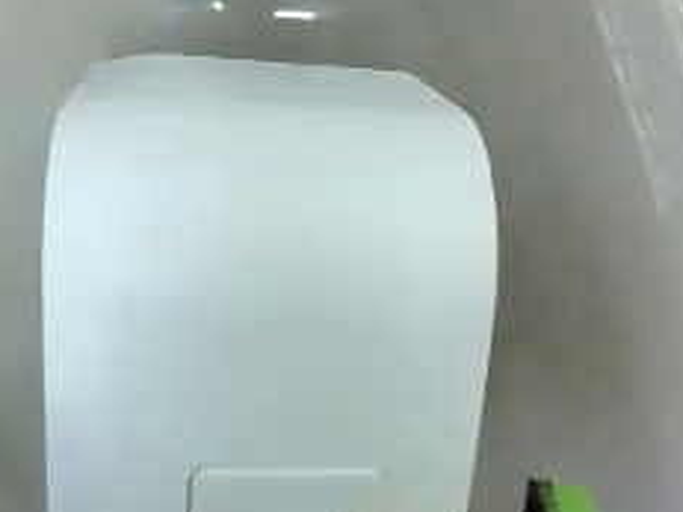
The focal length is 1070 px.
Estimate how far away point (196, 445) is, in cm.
9.7
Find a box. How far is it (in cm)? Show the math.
Pixel: (273, 247)
Opposite edges: (45, 455), (474, 455)
Apparent size = 474 - 45 = 429 px
Actual size ≈ 4.1 cm
Depth = focal length × actual size / apparent size = 1070 × 4.1 / 429 = 10.2 cm
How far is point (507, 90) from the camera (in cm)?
17.5
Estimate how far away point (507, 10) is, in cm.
17.2
